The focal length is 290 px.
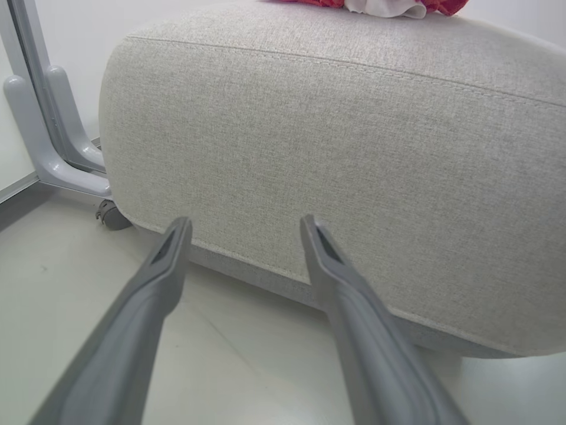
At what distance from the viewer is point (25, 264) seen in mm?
418

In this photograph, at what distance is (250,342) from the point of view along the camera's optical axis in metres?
0.39

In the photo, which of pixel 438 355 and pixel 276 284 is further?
pixel 438 355

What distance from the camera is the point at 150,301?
0.07 m

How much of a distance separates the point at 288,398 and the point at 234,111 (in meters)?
0.33

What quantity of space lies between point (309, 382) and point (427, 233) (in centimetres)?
24.5

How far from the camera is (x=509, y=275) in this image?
24.8 cm

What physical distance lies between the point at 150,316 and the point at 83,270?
0.47 metres

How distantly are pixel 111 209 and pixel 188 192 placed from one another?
0.28 metres

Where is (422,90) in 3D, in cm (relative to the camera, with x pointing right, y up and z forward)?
(10.1, 8.9, 21.5)

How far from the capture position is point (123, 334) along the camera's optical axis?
2.46 inches

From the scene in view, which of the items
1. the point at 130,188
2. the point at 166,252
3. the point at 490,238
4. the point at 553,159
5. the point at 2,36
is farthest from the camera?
the point at 2,36

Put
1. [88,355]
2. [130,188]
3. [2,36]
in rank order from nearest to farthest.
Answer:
[88,355] < [130,188] < [2,36]

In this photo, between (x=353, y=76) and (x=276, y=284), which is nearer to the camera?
(x=353, y=76)

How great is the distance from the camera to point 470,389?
37.4 centimetres

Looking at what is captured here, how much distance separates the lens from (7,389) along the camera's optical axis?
0.965ft

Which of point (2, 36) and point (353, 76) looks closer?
point (353, 76)

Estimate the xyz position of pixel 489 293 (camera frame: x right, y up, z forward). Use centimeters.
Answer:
(17.8, -7.0, 26.4)

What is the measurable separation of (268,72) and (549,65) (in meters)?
0.21

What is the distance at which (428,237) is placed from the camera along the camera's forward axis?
25.1 centimetres

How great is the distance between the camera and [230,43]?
0.24 meters

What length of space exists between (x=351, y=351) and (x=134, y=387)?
0.05 m

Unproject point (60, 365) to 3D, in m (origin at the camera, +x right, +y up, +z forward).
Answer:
(-0.273, -0.189, 0.327)
